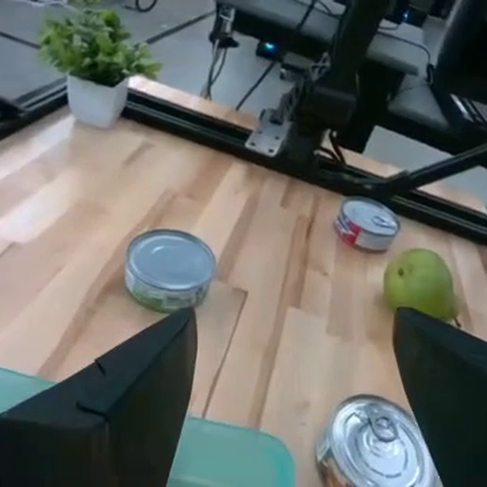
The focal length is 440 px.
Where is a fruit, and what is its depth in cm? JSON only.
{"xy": [420, 283], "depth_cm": 46.3}
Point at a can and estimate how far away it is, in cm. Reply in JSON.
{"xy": [169, 257], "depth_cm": 42.0}
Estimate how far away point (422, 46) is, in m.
1.058
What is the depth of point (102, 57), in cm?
55.8
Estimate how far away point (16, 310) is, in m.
0.367
